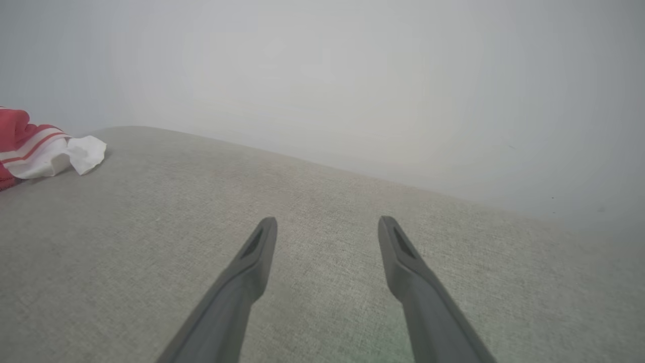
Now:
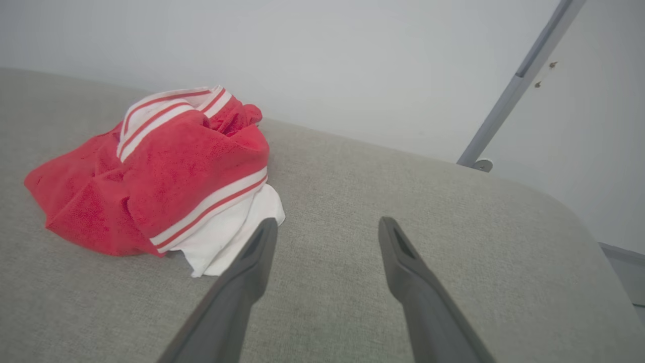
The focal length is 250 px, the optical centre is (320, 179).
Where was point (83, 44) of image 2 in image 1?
[206, 103]
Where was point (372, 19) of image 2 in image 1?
[544, 68]
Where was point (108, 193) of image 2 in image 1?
hidden
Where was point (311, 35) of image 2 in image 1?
[454, 90]
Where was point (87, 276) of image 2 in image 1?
out of view
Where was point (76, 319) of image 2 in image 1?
out of view
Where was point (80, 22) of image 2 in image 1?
[207, 82]
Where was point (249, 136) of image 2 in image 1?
moved
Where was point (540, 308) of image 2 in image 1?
out of view
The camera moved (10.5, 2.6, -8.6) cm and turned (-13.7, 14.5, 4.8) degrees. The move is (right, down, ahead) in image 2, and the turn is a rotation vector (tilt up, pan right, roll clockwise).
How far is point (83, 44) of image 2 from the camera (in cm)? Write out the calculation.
Match in image 1: (206, 103)
Lens distortion: too large to triangulate
Depth by eye: about 51.0 cm
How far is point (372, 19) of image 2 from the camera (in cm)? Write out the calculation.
Match in image 1: (544, 68)
Lens distortion: too large to triangulate
Depth by eye: about 40.8 cm
